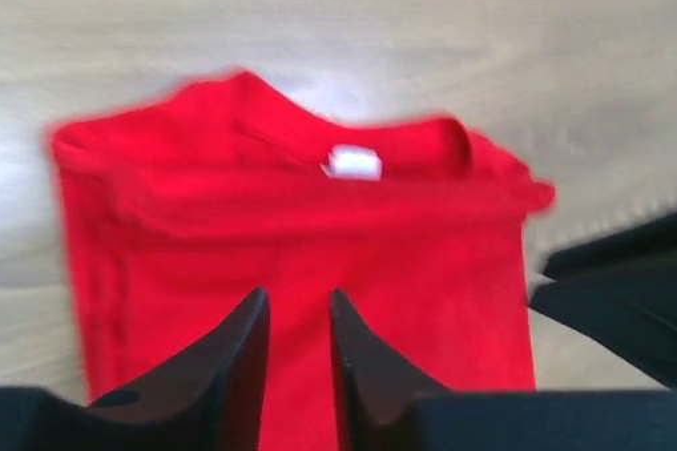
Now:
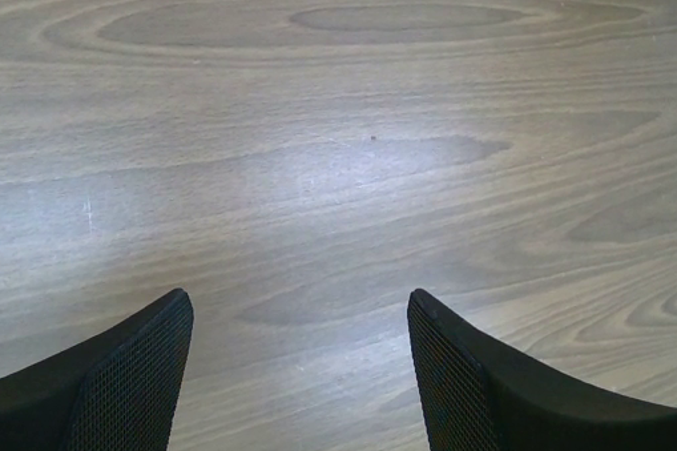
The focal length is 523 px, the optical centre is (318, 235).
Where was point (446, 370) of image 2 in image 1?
on the gripper
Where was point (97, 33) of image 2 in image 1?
out of view
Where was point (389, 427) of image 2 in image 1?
hidden
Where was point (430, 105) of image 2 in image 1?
[213, 36]
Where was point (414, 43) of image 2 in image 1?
out of view
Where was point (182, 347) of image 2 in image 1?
on the gripper
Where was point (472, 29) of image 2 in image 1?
out of view
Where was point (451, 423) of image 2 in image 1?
on the gripper
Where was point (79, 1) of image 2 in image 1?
out of view
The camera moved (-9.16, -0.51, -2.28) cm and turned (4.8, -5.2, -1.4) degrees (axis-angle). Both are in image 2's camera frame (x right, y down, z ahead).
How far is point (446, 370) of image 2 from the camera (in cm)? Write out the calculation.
Match in image 1: it moves with the camera, so can't triangulate
Depth by eye ≈ 10.6 cm
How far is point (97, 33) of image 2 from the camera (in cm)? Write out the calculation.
Match in image 1: out of view, so can't triangulate
Depth by eye ≈ 24.2 cm
